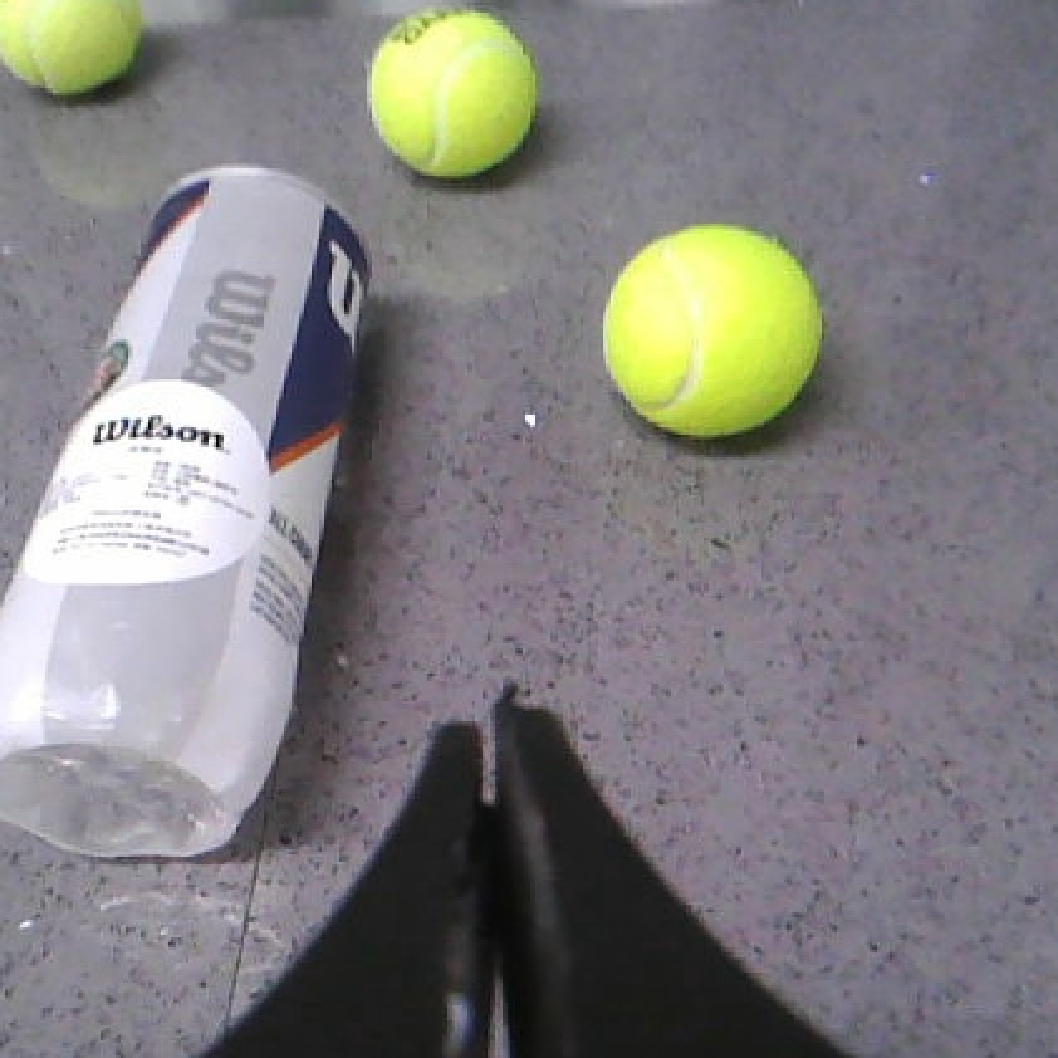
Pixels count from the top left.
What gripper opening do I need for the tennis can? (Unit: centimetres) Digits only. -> 7.1
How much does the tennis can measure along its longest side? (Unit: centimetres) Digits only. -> 21.4
